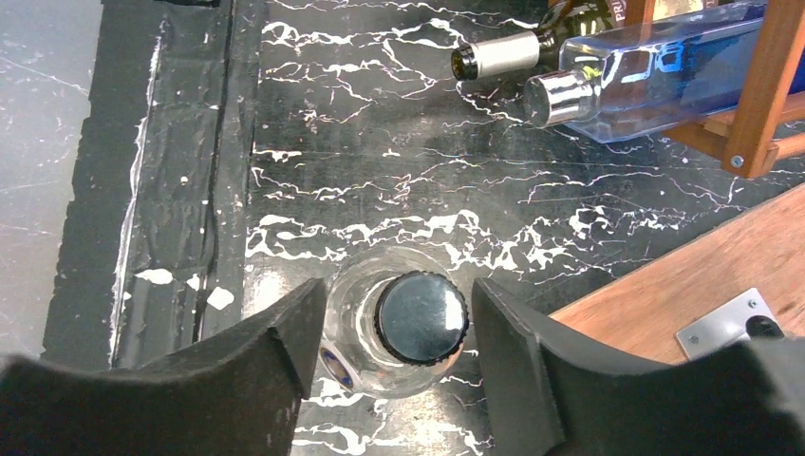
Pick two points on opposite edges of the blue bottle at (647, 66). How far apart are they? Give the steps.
True span ~ 6.9 cm
Edge pixels: (639, 25), (661, 129)
Span in pixels = sqrt((661 - 639)**2 + (129 - 25)**2) = 106 px
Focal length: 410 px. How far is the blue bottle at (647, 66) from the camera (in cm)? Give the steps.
Depth = focal length * true span / span in pixels = 410 * 6.9 / 106 = 26.7 cm
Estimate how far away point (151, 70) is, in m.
0.40
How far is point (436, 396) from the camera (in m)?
0.36
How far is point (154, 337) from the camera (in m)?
0.35
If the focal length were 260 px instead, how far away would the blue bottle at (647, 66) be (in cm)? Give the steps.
Depth = focal length * true span / span in pixels = 260 * 6.9 / 106 = 16.9 cm
